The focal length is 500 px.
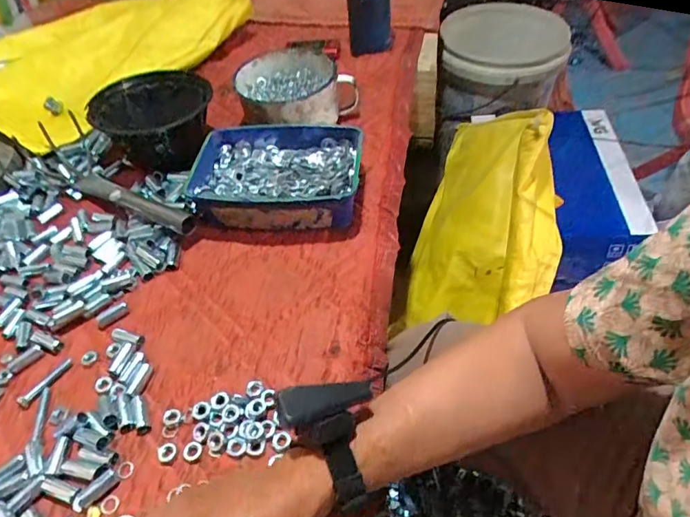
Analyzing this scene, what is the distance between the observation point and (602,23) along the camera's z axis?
1.892 meters

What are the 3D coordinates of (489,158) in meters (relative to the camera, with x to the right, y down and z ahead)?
(0.302, -0.208, 1.047)

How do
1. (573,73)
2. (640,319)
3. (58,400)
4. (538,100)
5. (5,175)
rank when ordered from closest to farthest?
(640,319)
(58,400)
(5,175)
(538,100)
(573,73)

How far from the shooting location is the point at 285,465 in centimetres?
37.9

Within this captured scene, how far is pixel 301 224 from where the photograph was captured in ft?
1.946

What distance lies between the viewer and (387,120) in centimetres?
74.5

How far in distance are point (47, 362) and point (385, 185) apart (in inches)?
17.26

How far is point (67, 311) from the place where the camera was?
1.795 feet

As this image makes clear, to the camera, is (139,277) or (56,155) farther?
(56,155)

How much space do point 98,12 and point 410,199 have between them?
85.3 centimetres

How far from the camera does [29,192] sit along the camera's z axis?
0.684 meters

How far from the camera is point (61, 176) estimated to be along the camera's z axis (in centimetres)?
68.8

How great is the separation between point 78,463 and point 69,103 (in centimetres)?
70.6

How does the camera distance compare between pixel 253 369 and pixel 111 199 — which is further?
pixel 111 199

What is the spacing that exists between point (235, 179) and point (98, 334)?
0.247 metres

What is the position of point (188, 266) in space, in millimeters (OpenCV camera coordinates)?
(-184, 10, 589)

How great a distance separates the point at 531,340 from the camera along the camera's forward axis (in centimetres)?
42.1

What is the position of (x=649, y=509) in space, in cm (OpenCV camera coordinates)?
(21.5, 17.7, 35.9)

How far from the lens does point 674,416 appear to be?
1.070 ft

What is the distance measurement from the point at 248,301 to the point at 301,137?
235 millimetres

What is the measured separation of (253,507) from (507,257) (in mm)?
597

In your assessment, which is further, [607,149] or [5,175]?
[607,149]

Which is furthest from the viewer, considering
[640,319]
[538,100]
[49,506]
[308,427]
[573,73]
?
[573,73]
